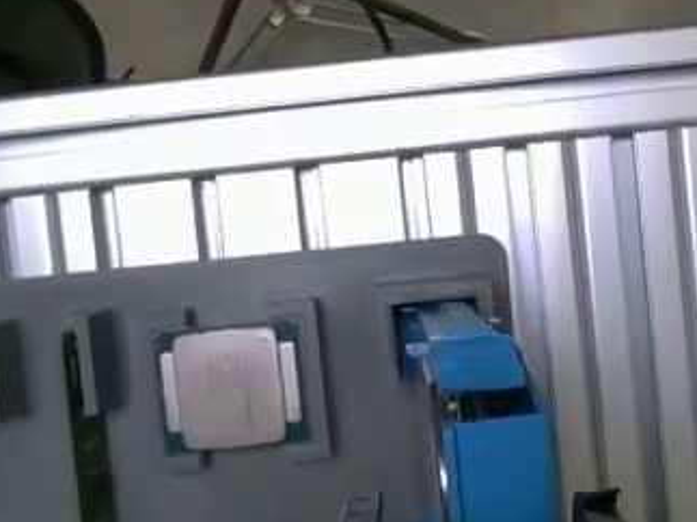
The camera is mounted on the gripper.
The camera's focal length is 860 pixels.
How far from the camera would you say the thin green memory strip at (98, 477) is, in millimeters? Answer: Close to 314 millimeters.
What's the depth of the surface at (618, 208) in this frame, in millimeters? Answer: The depth is 317 millimeters.
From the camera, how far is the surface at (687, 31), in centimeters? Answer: 31.4 centimeters, roughly.
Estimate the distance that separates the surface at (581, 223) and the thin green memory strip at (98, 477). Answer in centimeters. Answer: Best guess: 20.1 centimeters.
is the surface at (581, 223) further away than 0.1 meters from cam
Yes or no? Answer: Yes.
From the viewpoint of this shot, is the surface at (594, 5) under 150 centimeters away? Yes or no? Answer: Yes.
